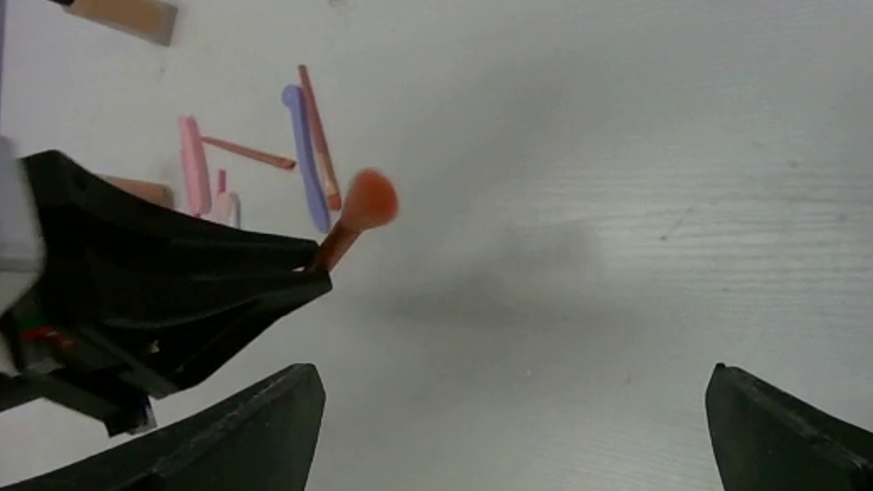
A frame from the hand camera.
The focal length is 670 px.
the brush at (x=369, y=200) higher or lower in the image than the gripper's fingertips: higher
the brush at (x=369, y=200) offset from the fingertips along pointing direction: 0.123 m
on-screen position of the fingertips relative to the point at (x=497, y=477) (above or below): above
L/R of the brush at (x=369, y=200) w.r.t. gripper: left
